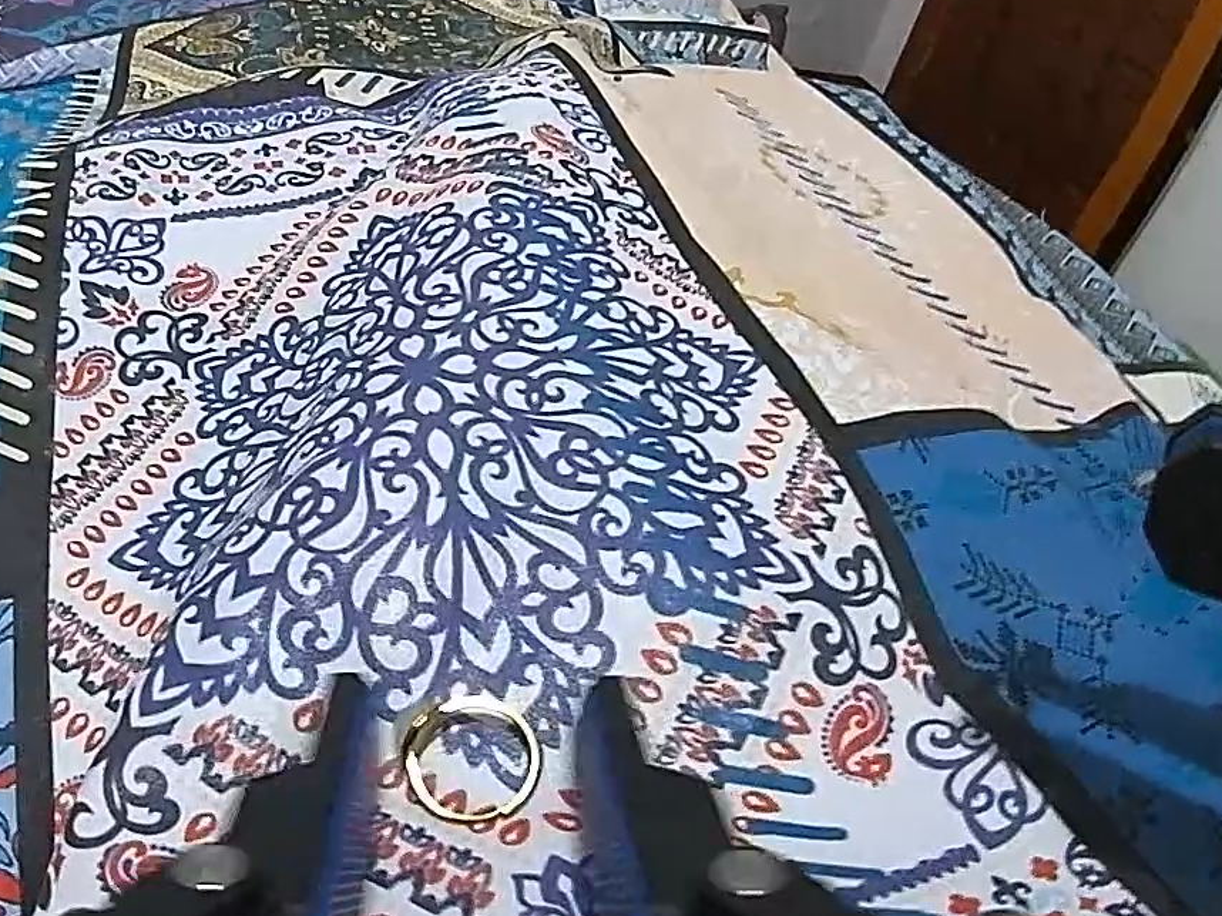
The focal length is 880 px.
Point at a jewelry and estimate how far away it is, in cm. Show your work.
Position in the image: (436, 715)
Opposite edges: (400, 762), (541, 762)
Apparent size = 541 - 400 = 141 px
Actual size ≈ 1.9 cm
Distance = focal length * actual size / apparent size = 880 * 1.9 / 141 = 11.9 cm
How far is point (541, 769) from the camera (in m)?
0.116
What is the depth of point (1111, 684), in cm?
12.5
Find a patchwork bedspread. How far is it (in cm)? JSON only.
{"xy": [143, 298], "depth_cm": 21.2}
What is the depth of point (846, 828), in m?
0.110
